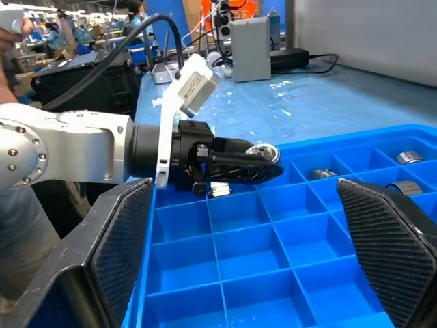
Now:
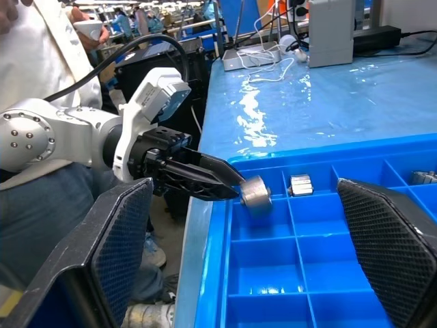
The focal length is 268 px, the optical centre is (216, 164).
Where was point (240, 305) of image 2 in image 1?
[161, 303]
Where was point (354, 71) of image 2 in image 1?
[273, 86]
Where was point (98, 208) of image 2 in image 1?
on the gripper
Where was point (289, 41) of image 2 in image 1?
[215, 57]
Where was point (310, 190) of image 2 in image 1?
[228, 192]
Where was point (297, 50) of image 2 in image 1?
[223, 66]
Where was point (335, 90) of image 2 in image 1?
[256, 102]
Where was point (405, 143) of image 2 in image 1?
[305, 145]
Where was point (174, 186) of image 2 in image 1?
moved
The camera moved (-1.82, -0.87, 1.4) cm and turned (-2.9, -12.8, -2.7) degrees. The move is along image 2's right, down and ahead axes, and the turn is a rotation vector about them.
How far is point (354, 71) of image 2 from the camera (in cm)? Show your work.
In image 1: (273, 86)
Lens distortion: small
Without the rotation = (273, 86) rotated by (2.9, 12.8, 2.7) degrees = (346, 69)
Disparity in x = 346 - 354 = -8 px, too small to triangulate
Estimated depth ≈ 65.6 cm
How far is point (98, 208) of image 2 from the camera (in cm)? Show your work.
In image 1: it moves with the camera, so can't triangulate
Estimated depth ≈ 7.3 cm
